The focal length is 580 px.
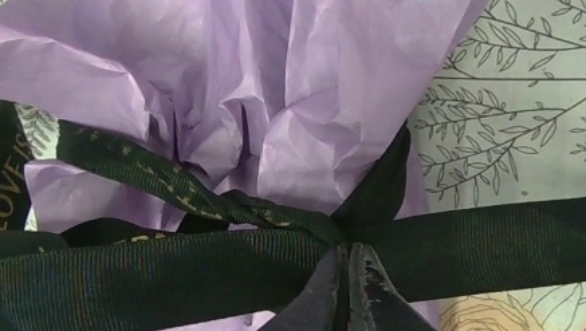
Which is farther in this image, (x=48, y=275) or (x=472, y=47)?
(x=472, y=47)

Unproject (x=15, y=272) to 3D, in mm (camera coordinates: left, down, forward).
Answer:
(70, 27, 154)

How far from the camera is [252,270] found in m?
0.151

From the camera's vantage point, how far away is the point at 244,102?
0.549 ft

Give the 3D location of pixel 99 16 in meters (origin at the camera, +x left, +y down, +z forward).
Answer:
(0.060, -0.047, 0.191)

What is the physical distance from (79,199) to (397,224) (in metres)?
0.095

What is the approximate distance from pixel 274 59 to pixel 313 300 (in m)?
0.082

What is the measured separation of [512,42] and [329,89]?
6.8 cm

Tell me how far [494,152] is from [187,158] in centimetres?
9.7

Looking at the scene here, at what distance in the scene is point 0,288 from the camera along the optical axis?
156mm

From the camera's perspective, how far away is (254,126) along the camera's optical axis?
16.8 centimetres

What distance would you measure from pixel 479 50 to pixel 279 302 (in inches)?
3.94

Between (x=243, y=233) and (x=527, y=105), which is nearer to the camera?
(x=243, y=233)

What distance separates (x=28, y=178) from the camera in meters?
0.182

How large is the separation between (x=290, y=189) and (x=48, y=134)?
0.319ft

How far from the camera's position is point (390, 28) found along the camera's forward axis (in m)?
0.141

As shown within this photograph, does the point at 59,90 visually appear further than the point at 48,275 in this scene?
Yes

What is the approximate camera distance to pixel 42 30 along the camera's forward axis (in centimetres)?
18.1

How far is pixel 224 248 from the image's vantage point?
150 millimetres

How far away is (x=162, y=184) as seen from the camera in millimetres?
167

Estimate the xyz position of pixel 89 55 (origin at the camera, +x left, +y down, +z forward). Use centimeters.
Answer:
(5.7, -3.1, 17.1)
